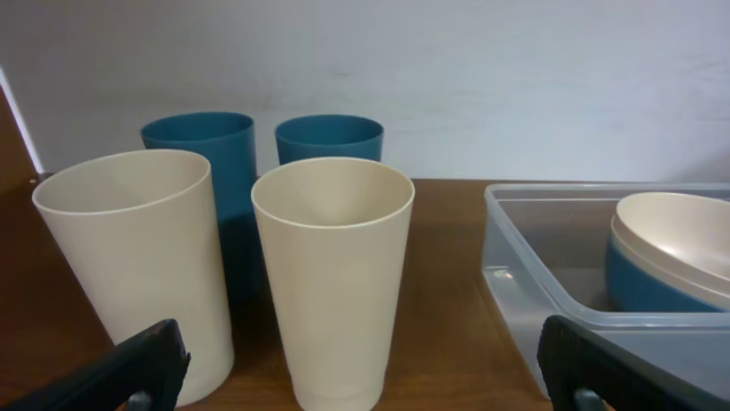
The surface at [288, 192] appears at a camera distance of 23.5 cm.
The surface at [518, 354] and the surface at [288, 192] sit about 23.8 cm from each other.
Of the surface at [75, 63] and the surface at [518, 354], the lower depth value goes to the surface at [518, 354].
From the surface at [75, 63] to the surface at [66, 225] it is 52.9 cm.
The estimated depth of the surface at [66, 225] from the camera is 18.3 cm.
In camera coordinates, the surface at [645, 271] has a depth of 30.1 cm.
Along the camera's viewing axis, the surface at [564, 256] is 41.2 cm out.
